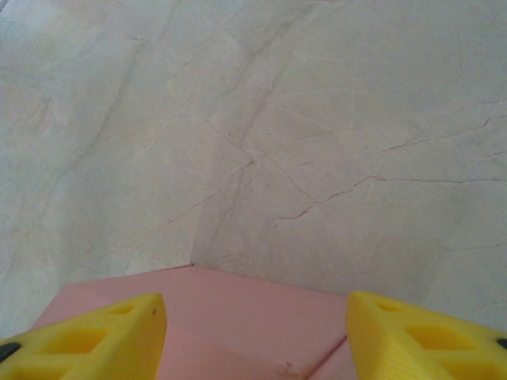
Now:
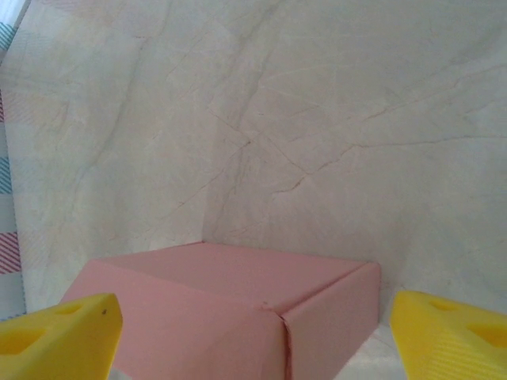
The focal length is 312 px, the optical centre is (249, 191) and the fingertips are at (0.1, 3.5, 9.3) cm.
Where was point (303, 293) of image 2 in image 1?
[324, 350]
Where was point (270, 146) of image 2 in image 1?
[275, 168]
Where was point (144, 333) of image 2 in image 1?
out of view
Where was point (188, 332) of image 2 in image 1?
out of view
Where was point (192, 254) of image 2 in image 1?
[183, 282]
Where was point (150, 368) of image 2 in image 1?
out of view
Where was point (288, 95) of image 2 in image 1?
[299, 117]
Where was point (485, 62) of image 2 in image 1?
out of view
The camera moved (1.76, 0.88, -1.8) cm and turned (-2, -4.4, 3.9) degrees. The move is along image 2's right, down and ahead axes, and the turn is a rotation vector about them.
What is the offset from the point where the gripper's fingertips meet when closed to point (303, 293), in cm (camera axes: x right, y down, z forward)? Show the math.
Same point in image 1: (324, 350)
Lens distortion: small
Without the rotation = (324, 350) rotated by (2, 4.4, -3.9) degrees = (359, 334)
Parallax in x = 359 - 303 = 56 px
Pixels from centre = 359 - 249 = 110 px
Depth = (focal length * move right - pixels from centre * move ahead) / parallax = (312 * 1.76 - 110 * (-1.8)) / 56 = (549.12 - (-198)) / 56 = 747.12 / 56 = 13.3 cm
Right of the camera = (x - centre x) * depth / focal length = (303 - 249) * 13.3 / 312 = 2.3 cm
Down from the camera = (y - centre y) * depth / focal length = (293 - 191) * 13.3 / 312 = 4.3 cm
From the fingertips = (right, down, depth) - fingertips = (2.3, 4.3, 13.3) - (0.1, 3.5, 9.3) = (2.2, 0.8, 4.0) cm
Between the fingers? no
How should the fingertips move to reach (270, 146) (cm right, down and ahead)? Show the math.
Same point in image 1: (275, 168)
Lens distortion: small
Without the rotation = (275, 168) rotated by (2, 4.4, -3.9) degrees = (297, 154)
Parallax in x = 297 - 270 = 27 px
Pixels from centre = 297 - 249 = 48 px
Depth = (focal length * move right - pixels from centre * move ahead) / parallax = (312 * 1.76 - 48 * (-1.8)) / 27 = (549.12 - (-86.4)) / 27 = 635.52 / 27 = 23.5 cm
Right of the camera = (x - centre x) * depth / focal length = (270 - 249) * 23.5 / 312 = 1.6 cm
Down from the camera = (y - centre y) * depth / focal length = (146 - 191) * 23.5 / 312 = -3.4 cm
From the fingertips = (right, down, depth) - fingertips = (1.6, -3.4, 23.5) - (0.1, 3.5, 9.3) = (1.5, -6.9, 14.2) cm
Between the fingers? no
